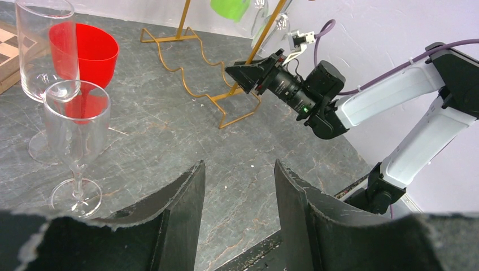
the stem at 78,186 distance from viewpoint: 14.0 inches
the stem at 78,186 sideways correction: 9.5 inches left
